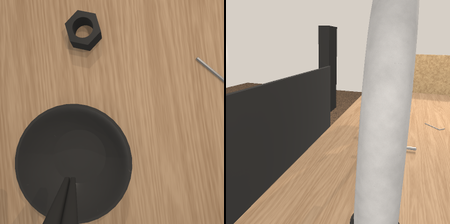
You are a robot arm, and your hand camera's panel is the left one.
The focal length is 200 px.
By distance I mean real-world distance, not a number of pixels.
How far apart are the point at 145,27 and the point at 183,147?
0.156 meters

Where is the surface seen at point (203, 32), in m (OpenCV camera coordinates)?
(0.112, -0.097, 0.251)

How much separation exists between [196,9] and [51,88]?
0.206 meters

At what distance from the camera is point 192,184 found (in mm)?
243

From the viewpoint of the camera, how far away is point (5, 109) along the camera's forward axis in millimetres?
250

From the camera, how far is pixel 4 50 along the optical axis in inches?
9.98

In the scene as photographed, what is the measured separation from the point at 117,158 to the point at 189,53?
0.509ft

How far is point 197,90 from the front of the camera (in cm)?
24.8

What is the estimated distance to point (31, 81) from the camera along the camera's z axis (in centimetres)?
25.1

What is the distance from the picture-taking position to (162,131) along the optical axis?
0.246 m

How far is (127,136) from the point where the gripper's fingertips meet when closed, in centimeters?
13.3

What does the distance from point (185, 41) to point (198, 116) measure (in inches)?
3.69

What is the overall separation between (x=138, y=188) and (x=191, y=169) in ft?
0.217

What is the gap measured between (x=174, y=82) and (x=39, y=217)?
237 mm

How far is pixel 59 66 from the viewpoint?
0.252 meters

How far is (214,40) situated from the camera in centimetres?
25.1

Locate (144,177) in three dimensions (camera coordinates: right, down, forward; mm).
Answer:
(40, 79, 244)

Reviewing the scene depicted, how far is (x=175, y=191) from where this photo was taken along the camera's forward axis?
0.242 metres

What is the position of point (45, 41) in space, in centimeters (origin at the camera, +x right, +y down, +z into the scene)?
(-8.6, -9.2, 25.3)

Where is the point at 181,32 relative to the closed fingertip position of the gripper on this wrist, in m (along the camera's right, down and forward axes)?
(0.111, -0.142, 0.131)
